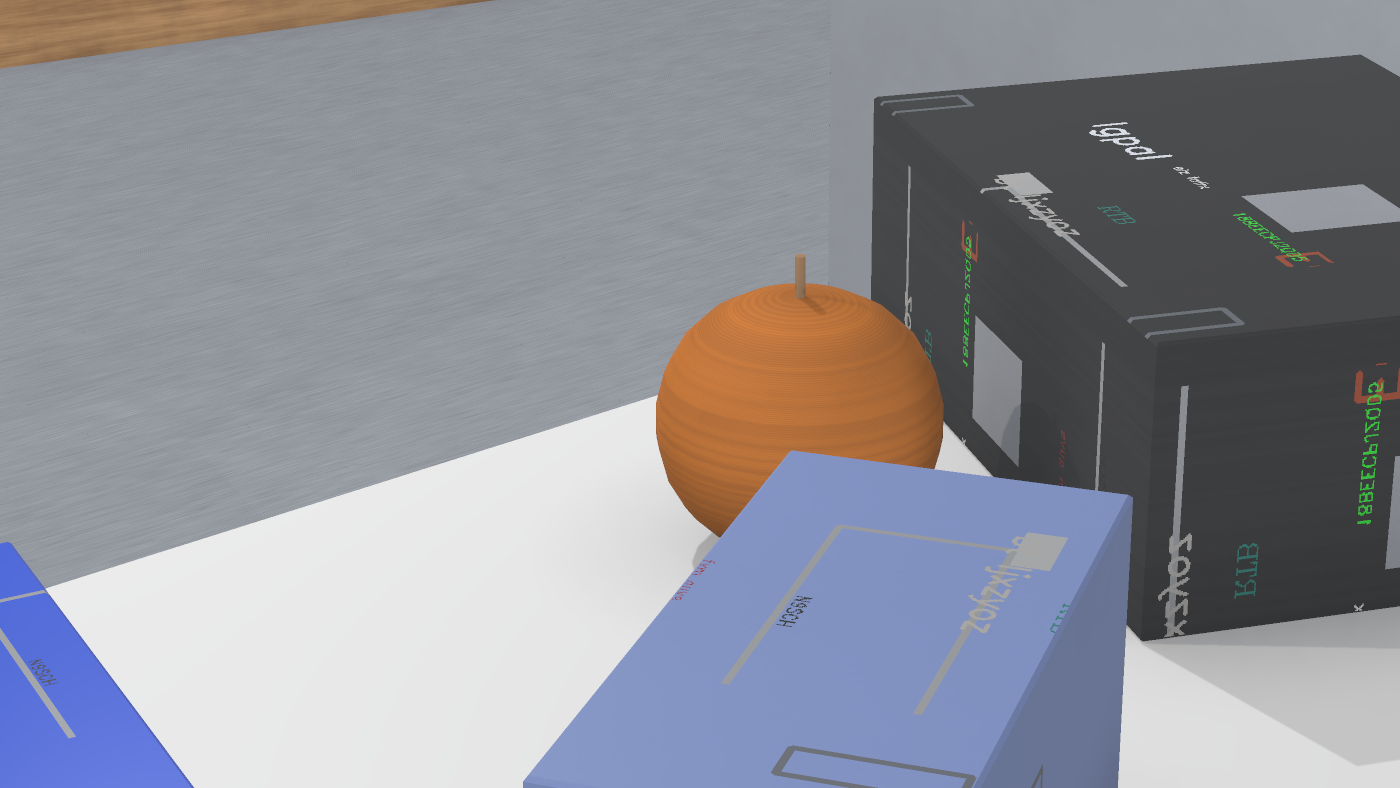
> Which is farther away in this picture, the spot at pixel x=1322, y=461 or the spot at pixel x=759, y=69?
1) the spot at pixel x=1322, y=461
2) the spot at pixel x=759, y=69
2
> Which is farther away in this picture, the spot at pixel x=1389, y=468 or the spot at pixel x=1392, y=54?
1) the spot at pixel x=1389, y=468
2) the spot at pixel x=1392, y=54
2
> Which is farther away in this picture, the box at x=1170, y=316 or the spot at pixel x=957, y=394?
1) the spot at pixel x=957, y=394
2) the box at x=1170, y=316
1
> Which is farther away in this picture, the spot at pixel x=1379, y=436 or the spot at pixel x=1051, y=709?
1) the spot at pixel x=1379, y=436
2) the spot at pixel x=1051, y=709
1
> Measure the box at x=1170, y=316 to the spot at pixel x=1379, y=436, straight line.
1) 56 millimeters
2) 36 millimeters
1
